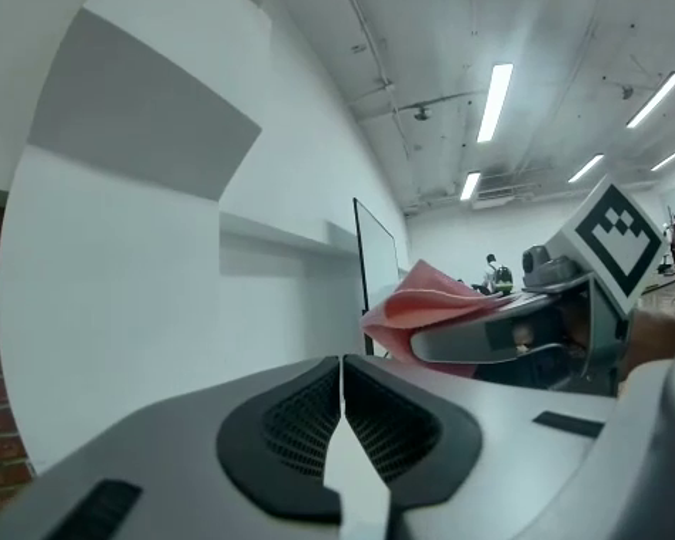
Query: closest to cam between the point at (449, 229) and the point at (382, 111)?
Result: point at (382, 111)
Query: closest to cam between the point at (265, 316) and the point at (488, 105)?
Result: point at (265, 316)
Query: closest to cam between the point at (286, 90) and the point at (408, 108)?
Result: point at (286, 90)
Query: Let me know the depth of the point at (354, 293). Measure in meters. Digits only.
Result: 1.70
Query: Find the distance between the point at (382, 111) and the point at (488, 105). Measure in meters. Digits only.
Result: 1.09
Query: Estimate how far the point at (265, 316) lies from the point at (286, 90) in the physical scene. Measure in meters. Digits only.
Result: 1.03
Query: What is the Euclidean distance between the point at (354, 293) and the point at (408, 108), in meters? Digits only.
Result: 1.97
